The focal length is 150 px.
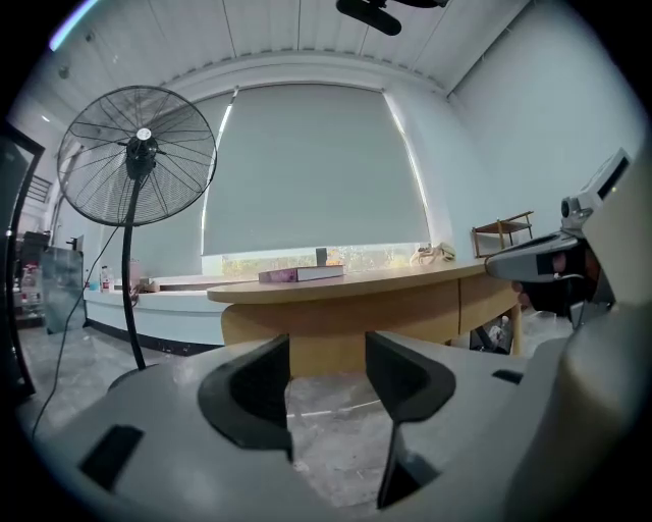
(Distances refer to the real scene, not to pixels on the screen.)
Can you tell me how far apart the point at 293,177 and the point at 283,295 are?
3.557 ft

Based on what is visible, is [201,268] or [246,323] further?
[201,268]

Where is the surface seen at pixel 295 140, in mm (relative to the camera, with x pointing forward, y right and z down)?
(1060, -260, -970)

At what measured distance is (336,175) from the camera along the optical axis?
3.510 feet

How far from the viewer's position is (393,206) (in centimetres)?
111.0

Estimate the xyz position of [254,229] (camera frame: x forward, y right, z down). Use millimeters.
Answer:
(960, -491, -192)

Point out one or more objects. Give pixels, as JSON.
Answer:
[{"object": "panel", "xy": [487, 299]}]

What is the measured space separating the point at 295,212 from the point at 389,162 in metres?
0.925

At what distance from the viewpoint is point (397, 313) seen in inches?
7.73

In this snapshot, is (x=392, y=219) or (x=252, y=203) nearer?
(x=252, y=203)

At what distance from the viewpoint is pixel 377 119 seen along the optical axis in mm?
1200

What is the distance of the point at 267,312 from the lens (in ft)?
0.583

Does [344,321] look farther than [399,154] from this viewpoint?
No

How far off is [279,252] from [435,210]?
4.076 ft

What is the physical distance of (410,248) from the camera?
1236 mm

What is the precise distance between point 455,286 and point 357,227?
88.3 centimetres

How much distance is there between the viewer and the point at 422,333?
7.92 inches

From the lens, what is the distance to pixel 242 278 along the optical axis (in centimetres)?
101.6
